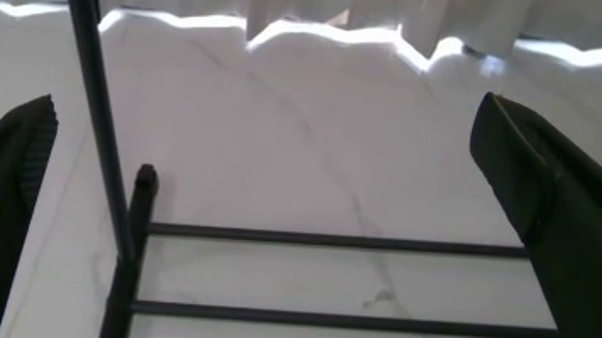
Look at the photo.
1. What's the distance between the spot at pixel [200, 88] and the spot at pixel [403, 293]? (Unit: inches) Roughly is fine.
23 in.
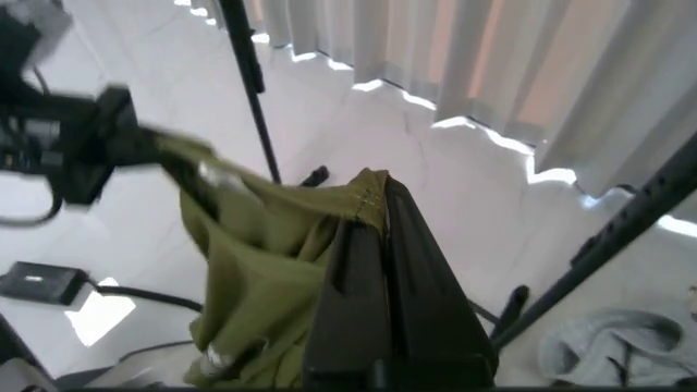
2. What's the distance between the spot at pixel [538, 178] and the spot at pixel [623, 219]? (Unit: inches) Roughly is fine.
33 in.
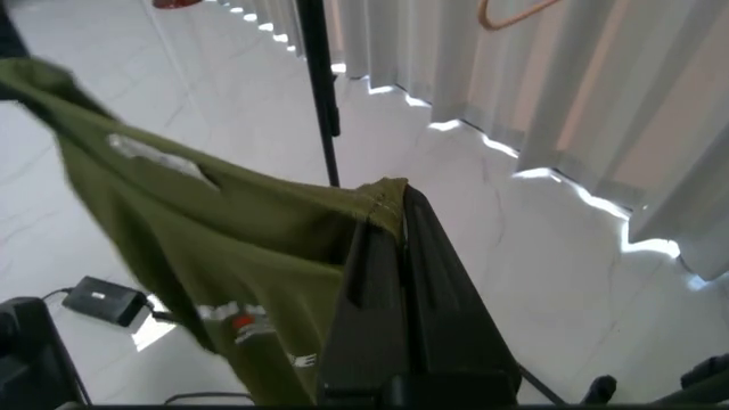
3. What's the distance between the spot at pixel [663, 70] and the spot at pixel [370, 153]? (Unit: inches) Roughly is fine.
36 in.
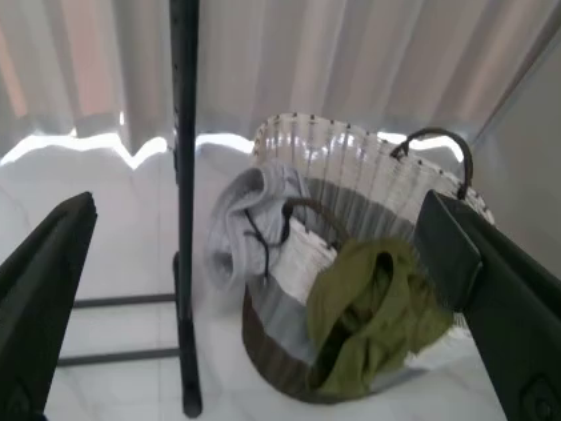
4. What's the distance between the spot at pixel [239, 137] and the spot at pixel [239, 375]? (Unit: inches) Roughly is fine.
32 in.
